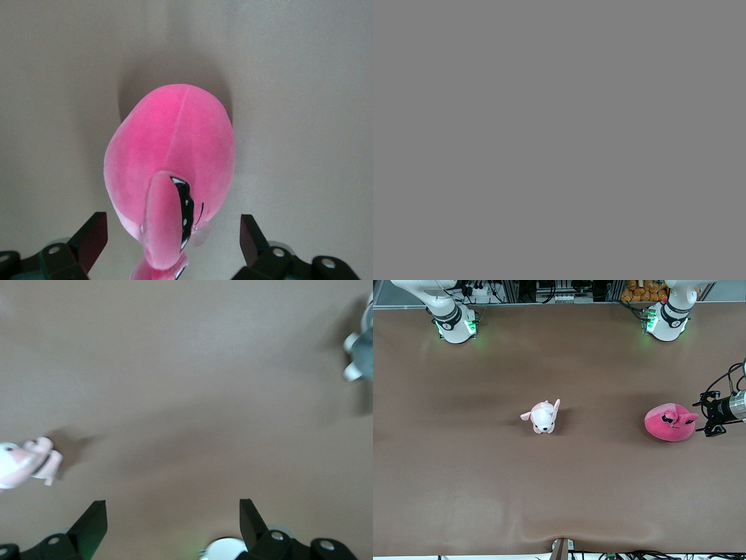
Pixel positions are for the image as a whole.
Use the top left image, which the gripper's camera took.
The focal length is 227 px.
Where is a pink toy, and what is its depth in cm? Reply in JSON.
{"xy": [174, 146], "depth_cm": 17.2}
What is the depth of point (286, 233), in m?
0.327
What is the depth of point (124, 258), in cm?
42.3
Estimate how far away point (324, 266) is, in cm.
9.4
